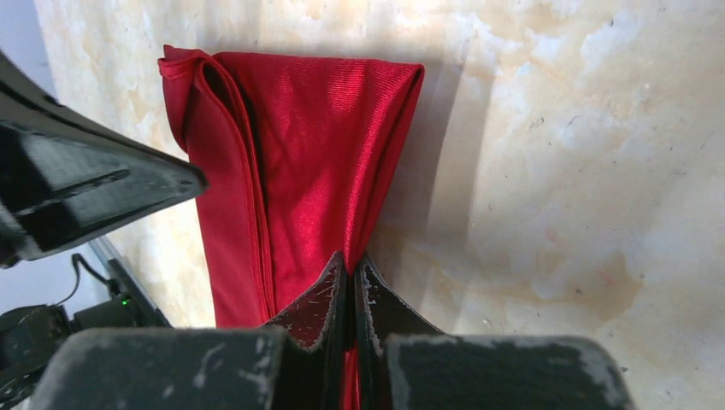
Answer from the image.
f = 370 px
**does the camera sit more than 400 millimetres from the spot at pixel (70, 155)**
No.

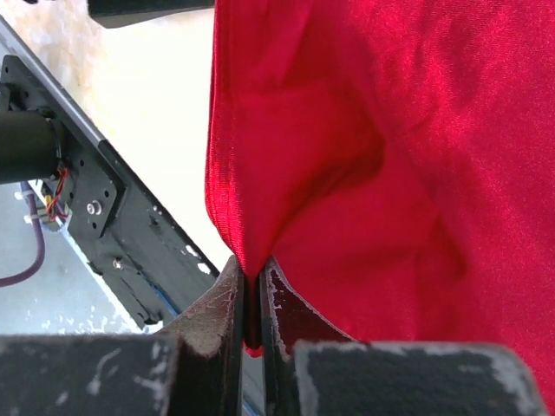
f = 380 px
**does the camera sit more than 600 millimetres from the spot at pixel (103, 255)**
No.

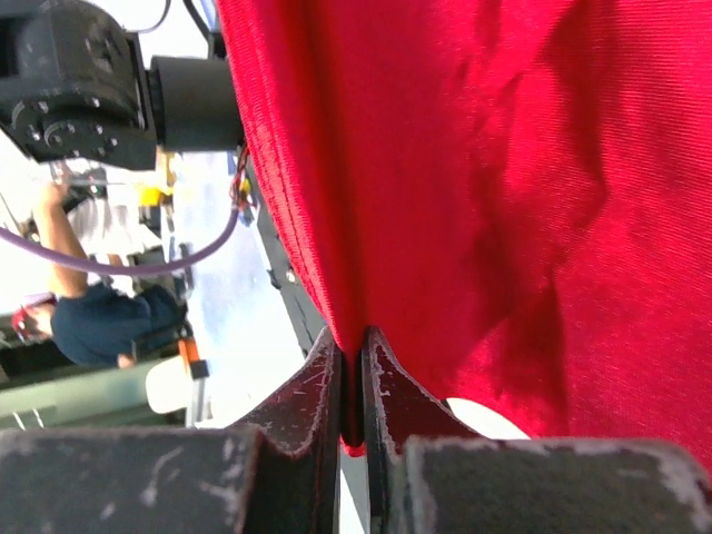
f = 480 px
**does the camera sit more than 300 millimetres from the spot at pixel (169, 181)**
Yes.

